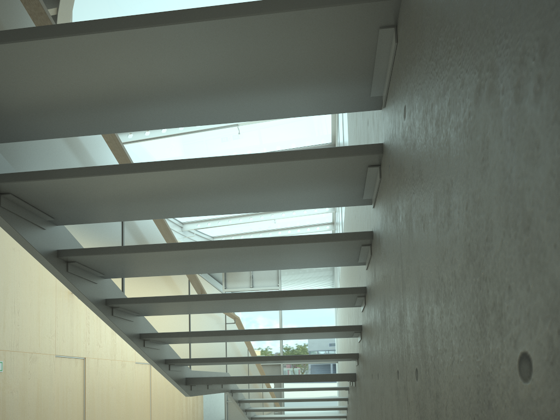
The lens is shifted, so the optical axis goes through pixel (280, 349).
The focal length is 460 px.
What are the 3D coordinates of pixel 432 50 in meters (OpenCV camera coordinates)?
(0.28, -0.54, 0.85)

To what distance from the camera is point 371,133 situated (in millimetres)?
2023

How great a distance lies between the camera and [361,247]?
2196mm

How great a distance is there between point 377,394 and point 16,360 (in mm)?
6194

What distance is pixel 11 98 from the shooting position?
4.96 ft

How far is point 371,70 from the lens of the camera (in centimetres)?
142

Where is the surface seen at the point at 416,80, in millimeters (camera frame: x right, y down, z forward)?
(295, -582, 1005)

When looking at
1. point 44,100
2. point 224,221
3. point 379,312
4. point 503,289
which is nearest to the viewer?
point 503,289

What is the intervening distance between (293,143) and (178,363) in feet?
22.5

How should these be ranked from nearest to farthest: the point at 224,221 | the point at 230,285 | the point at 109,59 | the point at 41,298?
the point at 109,59 < the point at 41,298 < the point at 224,221 < the point at 230,285

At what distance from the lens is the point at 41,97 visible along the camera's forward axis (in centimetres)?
151

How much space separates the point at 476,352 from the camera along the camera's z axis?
65 cm

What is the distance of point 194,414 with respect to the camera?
15.1 meters

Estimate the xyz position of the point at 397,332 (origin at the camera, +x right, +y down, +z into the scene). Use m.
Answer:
(0.36, -0.05, 1.41)

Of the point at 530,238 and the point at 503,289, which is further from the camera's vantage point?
the point at 503,289

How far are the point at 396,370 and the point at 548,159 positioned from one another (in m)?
1.09

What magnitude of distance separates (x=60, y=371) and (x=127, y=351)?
255cm

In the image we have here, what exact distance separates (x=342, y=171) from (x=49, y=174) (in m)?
1.11

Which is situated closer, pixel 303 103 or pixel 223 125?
pixel 303 103

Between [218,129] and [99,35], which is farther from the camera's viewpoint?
[218,129]

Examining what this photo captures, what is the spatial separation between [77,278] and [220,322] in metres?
3.21

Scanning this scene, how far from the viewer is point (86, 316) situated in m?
8.61

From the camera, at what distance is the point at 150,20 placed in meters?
1.22
